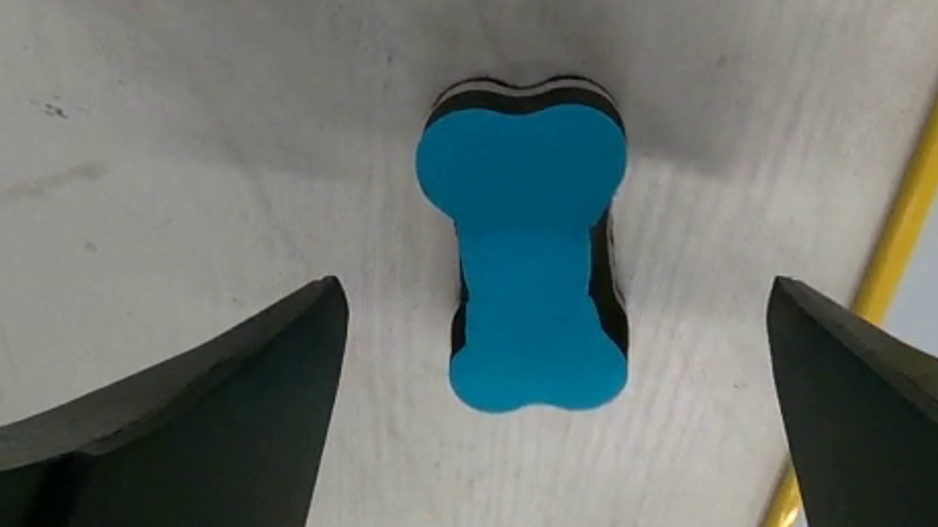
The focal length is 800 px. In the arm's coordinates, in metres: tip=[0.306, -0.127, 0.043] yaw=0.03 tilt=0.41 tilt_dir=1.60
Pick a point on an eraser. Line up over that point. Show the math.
Eraser: pixel (526, 254)
Spot straight below the gripper: (557, 261)
Offset right in the image ≈ -0.007 m
Offset up in the image ≈ 0.001 m
Image right, in the arm's axes = (cos(yaw), sin(yaw)) = (cos(0.03), sin(0.03)) = (1.000, 0.030)
Image up, in the arm's axes = (-sin(yaw), cos(yaw)) = (-0.030, 1.000)
Move = offset right · image right + offset up · image up = -0.007 · (1.000, 0.030) + 0.001 · (-0.030, 1.000) = (-0.007, 0.001) m
New position = tip + move = (0.306, -0.127) + (-0.007, 0.001) = (0.299, -0.126) m
Distance to move = √((-0.007)² + 0.001²) = 0.007 m
Lined up before moving (within 0.02 m)? 0.007 < 0.02, so yes
